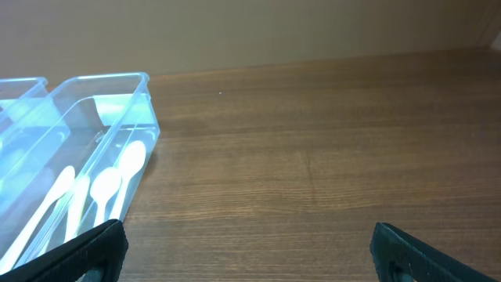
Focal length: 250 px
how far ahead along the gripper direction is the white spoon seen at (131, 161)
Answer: Around 0.236 m forward.
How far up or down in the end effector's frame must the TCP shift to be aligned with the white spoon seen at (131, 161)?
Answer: Go 0.103 m down.
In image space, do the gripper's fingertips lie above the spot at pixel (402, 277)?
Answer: Yes.
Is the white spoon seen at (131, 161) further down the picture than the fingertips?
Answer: No.
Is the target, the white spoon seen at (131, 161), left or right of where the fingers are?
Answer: left
